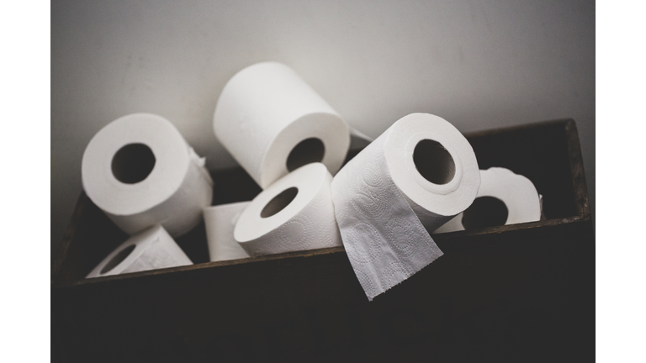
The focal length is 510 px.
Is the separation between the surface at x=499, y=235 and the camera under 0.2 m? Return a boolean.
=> False
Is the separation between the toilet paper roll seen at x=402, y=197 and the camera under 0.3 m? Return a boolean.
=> False
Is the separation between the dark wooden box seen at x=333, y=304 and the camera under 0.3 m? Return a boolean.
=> False
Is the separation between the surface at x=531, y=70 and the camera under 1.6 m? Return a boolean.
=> True
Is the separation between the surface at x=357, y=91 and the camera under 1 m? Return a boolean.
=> True
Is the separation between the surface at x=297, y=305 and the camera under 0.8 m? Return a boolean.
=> True
